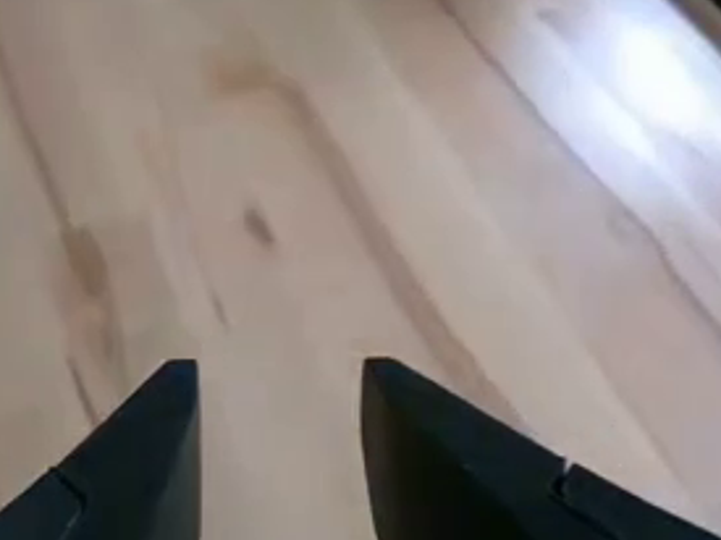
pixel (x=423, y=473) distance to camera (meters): 0.09
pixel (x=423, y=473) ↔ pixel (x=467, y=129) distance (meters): 0.30
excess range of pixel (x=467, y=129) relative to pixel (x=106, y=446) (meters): 0.30
